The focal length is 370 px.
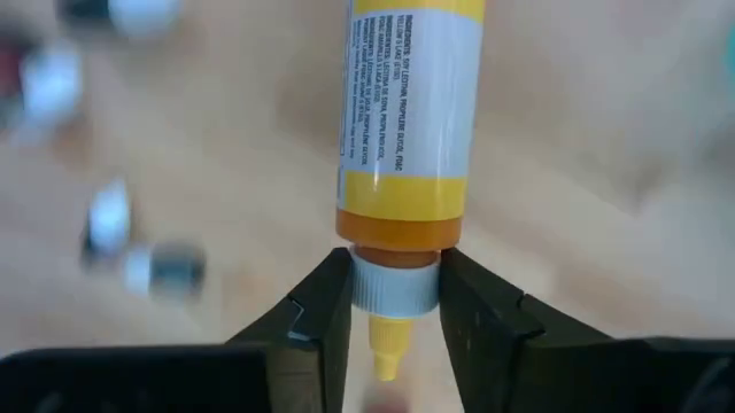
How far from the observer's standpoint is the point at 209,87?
16.5 cm

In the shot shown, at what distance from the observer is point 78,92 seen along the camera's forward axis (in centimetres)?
17.1

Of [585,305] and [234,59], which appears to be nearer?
[234,59]

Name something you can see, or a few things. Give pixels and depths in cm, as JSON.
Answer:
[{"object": "slim yellow dropper bottle", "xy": [403, 121], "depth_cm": 8.5}]

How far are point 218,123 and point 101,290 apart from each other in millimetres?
162

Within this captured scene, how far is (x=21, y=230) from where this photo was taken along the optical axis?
0.231m

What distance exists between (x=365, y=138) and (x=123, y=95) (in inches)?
5.73

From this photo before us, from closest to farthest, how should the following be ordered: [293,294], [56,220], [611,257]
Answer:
[293,294] → [611,257] → [56,220]

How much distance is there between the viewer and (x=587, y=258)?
174 millimetres

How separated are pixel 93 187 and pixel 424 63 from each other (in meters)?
0.204

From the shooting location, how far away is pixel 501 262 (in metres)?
0.183

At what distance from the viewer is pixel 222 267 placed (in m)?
0.217

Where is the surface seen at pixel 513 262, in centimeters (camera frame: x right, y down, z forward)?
(7.3, 2.8, 18.2)

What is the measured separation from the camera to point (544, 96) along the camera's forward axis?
0.144 meters

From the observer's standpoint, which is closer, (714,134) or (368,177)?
(368,177)

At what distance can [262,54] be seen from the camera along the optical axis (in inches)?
6.06

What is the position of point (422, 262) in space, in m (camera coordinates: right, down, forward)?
(0.014, 0.014, 0.093)

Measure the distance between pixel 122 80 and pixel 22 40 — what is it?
0.037 meters
